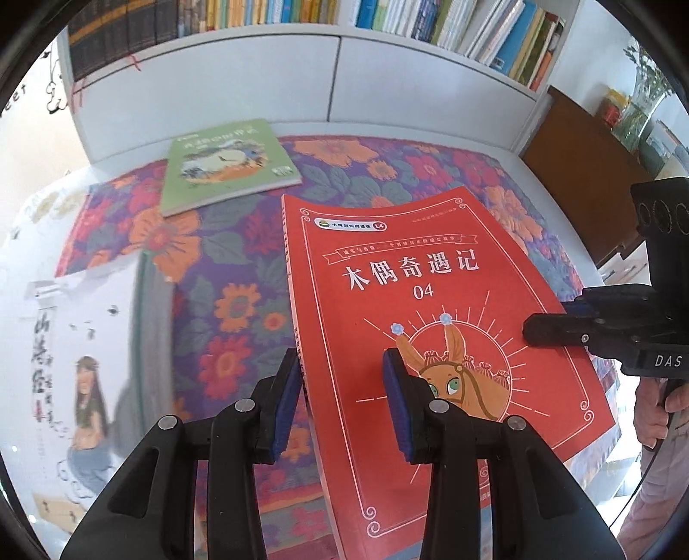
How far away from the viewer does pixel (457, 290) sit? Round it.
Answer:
16 cm.
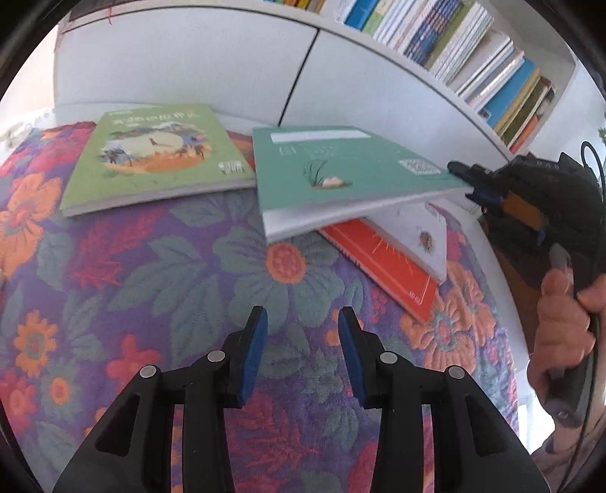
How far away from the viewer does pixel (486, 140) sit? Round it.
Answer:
30 cm.
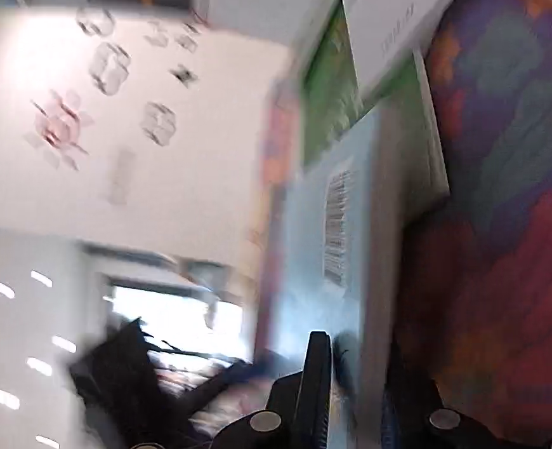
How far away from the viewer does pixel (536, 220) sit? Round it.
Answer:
8 cm.
